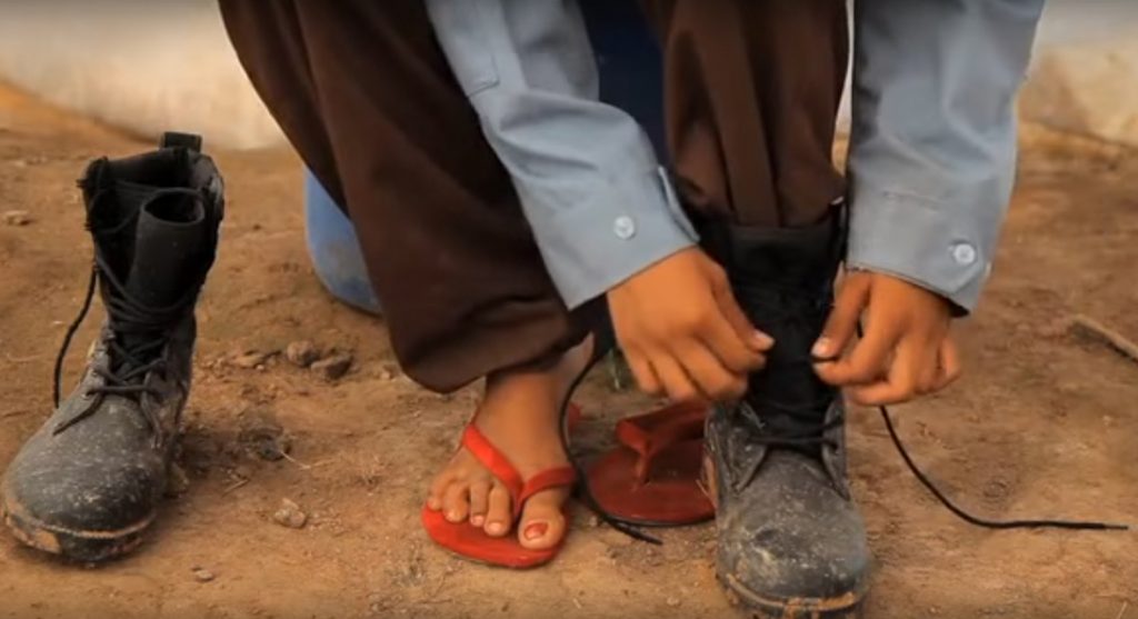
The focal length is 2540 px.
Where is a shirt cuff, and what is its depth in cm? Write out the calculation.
Location: (610, 233)
Endpoints: (543, 258), (678, 203)
Size in the image = sqrt((678 - 543)**2 + (258 - 203)**2) = 146 px
Physical size ~ 10.6 cm
Distance from the camera = focal length * physical size / size in the image = 2540 * 10.6 / 146 = 184.4 cm
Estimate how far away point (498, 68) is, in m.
1.887
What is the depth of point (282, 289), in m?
2.493
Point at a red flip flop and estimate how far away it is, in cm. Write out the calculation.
Location: (518, 497)
Endpoints: (467, 558), (571, 403)
Size in the image = sqrt((571 - 467)**2 + (558 - 403)**2) = 187 px
Physical size ~ 14.6 cm
Distance from the camera = focal length * physical size / size in the image = 2540 * 14.6 / 187 = 198.3 cm
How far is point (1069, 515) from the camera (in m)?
2.064
